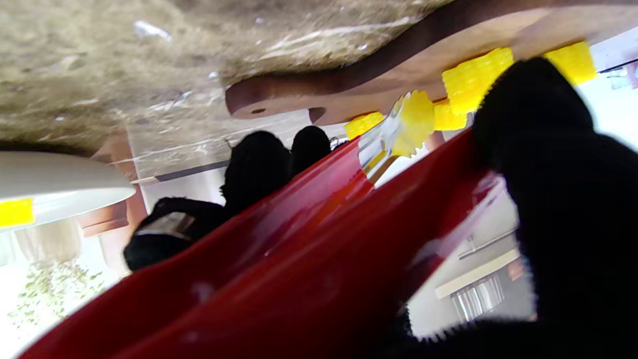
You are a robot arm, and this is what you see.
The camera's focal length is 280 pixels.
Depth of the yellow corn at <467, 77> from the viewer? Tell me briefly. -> Its depth is about 19.6 centimeters.
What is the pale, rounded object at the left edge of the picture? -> A white dish
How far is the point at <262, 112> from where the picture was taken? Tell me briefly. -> Looks like 18.7 centimeters.
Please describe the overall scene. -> The view is tilted and shows a kitchen-like setting with a brown, stone-patterned surface. A red-handled tool held by black-gloved fingers is gripping a yellow piece, and more yellow pieces rest on a brown board. A white dish containing something yellow is also visible.
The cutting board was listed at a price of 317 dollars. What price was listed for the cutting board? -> The cutting board was listed at 317 dollars.
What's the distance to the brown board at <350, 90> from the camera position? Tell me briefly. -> Its depth is about 19.5 centimeters.
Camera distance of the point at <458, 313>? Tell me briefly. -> The point at <458, 313> sits about 71.4 centimeters away.
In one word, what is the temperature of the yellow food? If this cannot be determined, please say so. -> Unknown
